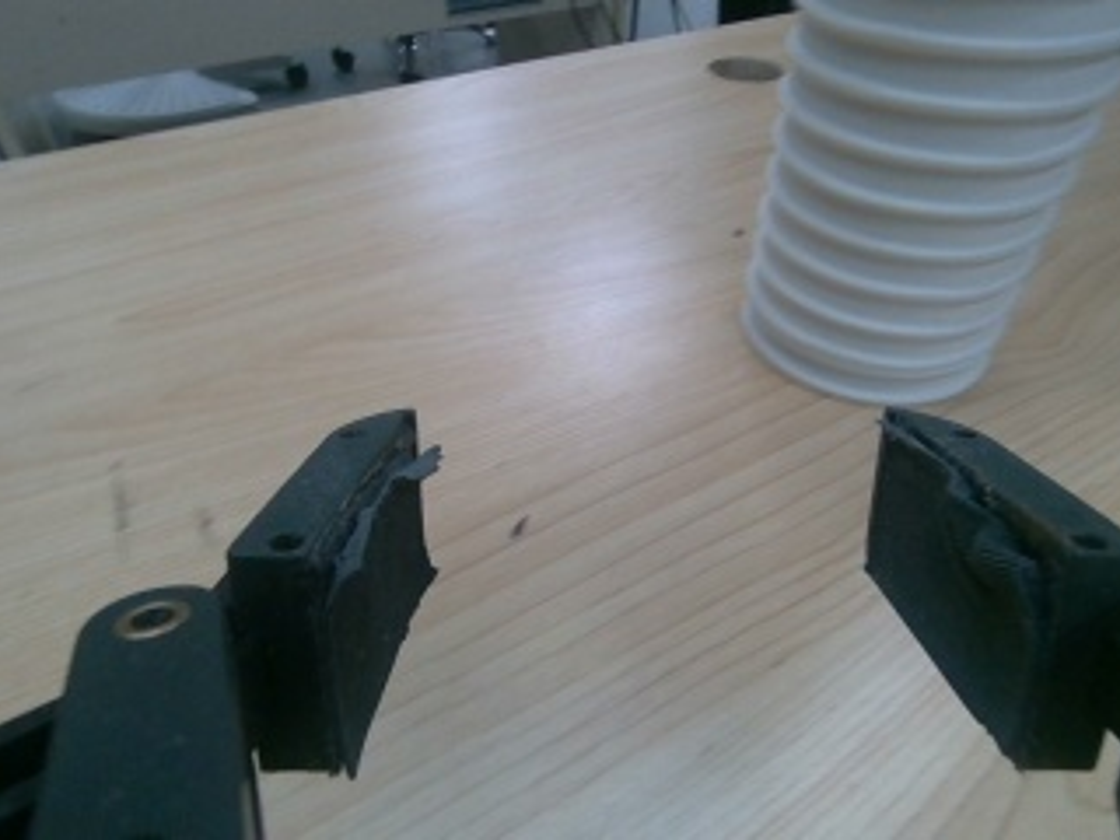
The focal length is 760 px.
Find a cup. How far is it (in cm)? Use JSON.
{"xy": [943, 92], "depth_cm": 18.5}
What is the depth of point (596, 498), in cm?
21.9
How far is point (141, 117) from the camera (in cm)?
171.6
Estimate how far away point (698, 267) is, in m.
0.313
